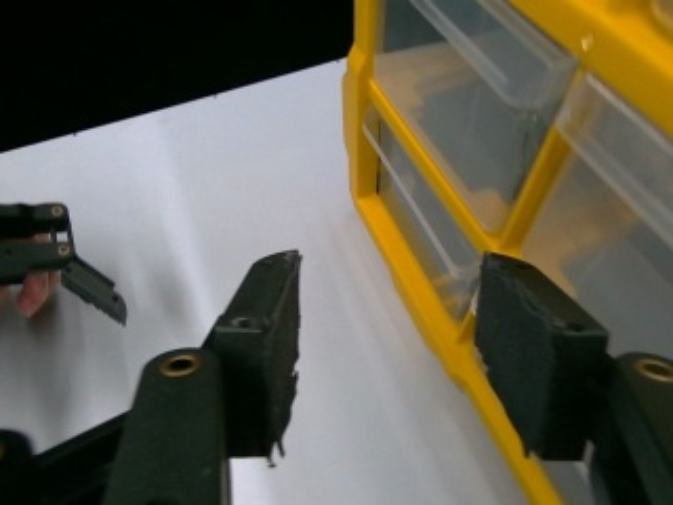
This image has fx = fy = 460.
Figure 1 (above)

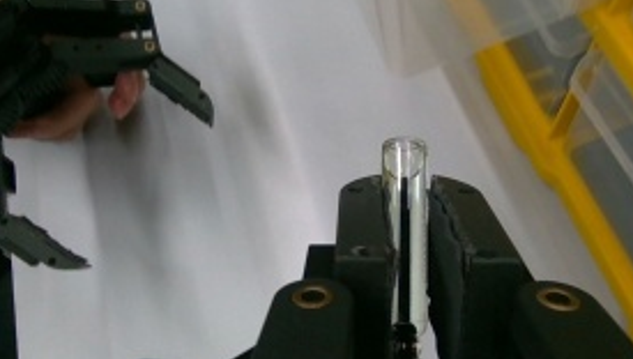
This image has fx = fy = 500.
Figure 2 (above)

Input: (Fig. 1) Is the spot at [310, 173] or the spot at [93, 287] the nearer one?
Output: The spot at [93, 287] is nearer the lens.
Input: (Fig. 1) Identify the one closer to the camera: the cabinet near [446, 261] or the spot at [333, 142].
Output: The closer one is the cabinet near [446, 261].
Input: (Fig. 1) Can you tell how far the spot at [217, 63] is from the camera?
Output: 94.6 centimeters.
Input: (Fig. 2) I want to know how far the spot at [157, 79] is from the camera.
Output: Close to 26.4 centimeters.
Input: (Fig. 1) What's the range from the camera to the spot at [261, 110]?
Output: Looks like 41.6 centimeters.
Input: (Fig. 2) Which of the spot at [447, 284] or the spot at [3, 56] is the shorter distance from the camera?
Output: The spot at [447, 284] is closest.
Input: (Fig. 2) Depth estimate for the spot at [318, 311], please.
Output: About 6.6 centimeters from the camera.
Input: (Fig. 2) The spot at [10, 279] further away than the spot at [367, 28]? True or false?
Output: true
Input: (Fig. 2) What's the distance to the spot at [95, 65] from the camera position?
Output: Its depth is about 26.0 centimeters.
